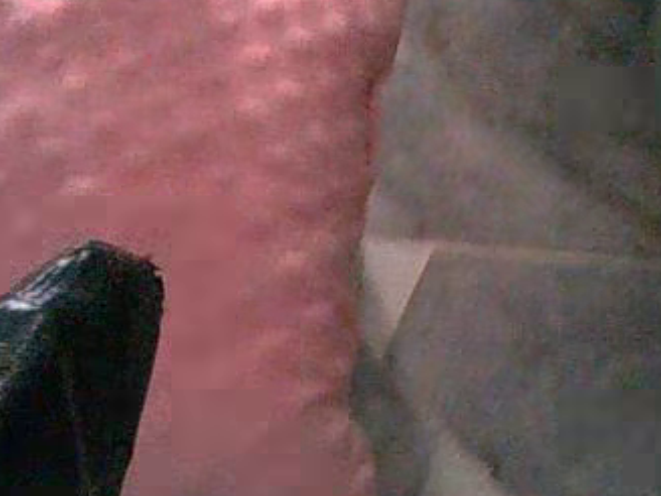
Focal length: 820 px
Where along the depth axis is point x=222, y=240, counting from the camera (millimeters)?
About 275 millimeters
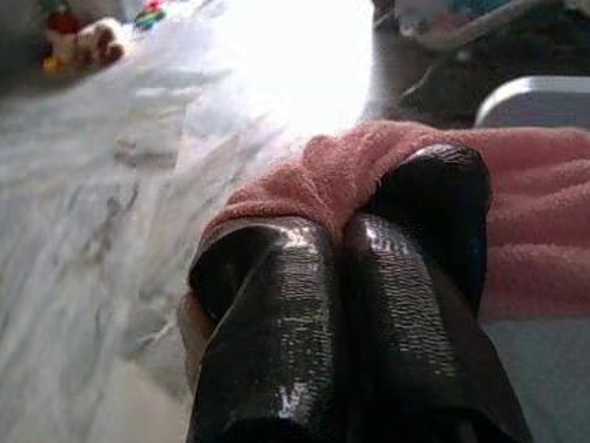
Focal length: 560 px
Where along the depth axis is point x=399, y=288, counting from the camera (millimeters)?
About 67 millimeters
